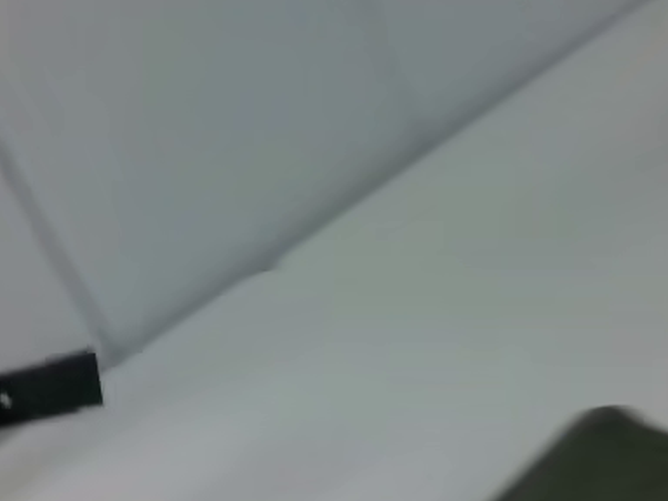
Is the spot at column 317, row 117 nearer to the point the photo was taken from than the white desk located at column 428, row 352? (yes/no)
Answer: no
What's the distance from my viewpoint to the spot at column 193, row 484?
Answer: 639 millimetres
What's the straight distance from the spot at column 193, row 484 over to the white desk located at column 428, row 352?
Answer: 166 millimetres
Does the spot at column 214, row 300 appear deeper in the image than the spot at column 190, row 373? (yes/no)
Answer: yes
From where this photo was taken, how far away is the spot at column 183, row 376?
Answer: 804 millimetres
